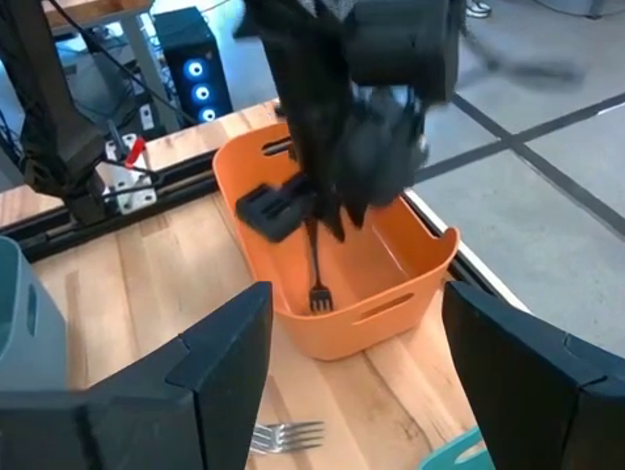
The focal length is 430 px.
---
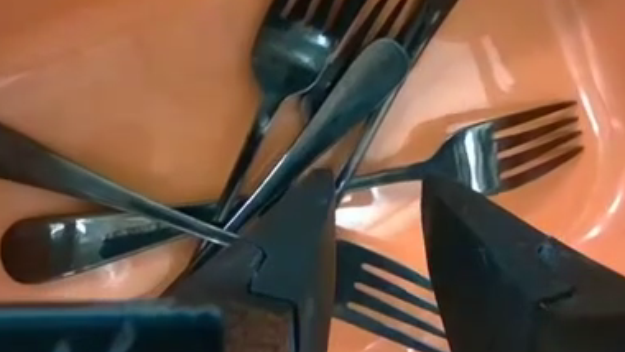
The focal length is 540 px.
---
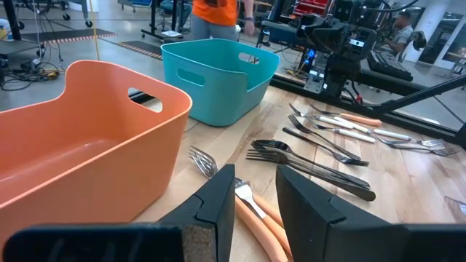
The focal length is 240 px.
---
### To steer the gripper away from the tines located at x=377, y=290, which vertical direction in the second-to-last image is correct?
up

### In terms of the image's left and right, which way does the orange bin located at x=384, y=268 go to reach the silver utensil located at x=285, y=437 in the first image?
left

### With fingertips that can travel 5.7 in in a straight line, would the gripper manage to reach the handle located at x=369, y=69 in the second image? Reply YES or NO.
YES

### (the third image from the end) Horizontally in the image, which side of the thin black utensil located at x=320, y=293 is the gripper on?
right

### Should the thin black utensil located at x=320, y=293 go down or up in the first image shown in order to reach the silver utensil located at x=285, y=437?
down

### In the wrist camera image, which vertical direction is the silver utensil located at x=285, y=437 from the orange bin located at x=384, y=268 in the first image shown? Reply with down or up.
down

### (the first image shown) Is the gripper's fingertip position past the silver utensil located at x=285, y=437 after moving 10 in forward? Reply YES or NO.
YES

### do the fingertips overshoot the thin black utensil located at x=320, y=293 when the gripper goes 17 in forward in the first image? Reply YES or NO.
YES

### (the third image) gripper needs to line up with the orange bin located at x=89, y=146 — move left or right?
left

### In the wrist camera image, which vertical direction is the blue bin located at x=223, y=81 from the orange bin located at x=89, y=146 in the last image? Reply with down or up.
up

